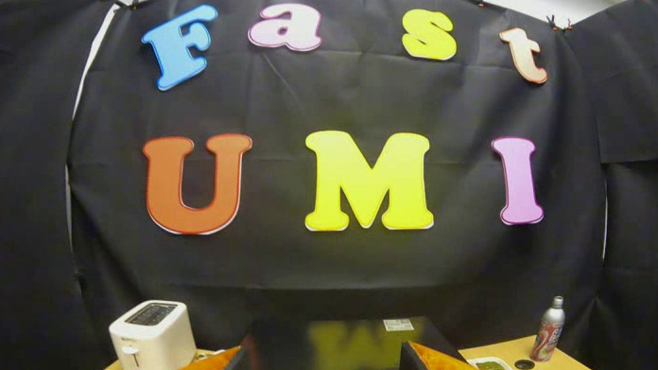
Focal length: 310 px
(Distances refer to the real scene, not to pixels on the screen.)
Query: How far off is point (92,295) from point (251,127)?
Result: I'd say 68.4 cm.
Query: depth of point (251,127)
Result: Close to 72.6 cm.
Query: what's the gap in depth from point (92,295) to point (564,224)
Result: 11.7 cm more distance.
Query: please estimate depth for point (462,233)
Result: 71.3 cm from the camera.
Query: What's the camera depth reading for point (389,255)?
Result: The depth is 69.5 cm.
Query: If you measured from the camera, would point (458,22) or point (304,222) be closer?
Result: It looks like point (304,222) is nearer.
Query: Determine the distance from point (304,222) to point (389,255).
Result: I'd say 22.1 cm.
